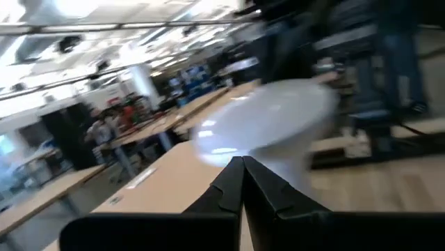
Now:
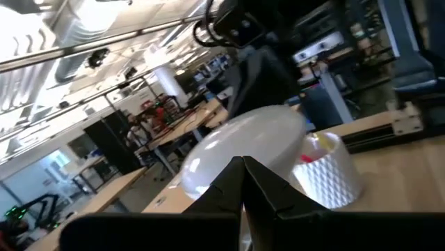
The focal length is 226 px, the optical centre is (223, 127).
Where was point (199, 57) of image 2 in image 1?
[178, 63]
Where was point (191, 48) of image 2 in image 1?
[171, 52]
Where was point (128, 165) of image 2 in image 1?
[84, 161]
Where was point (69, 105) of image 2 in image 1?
[26, 88]
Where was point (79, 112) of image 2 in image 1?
[37, 98]
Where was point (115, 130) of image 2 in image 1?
[76, 123]
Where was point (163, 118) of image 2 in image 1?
[130, 118]
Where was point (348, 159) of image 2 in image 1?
[307, 174]
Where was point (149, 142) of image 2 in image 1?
[111, 140]
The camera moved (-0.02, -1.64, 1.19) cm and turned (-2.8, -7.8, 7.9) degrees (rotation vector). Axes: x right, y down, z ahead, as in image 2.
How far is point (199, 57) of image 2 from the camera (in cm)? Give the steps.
In image 1: (178, 63)
Lens distortion: small
With the camera's turn undone = (178, 63) rotated by (2.8, 7.8, -7.9) degrees = (200, 57)
Shift in x = 200 - 199 = 1 px, too small to triangulate
Depth ≈ 559.1 cm
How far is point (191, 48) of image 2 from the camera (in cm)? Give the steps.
In image 1: (171, 52)
Lens distortion: small
With the camera's turn undone = (171, 52) rotated by (2.8, 7.8, -7.9) degrees = (192, 47)
Shift in x = 192 - 191 = 1 px, too small to triangulate
Depth ≈ 557.9 cm
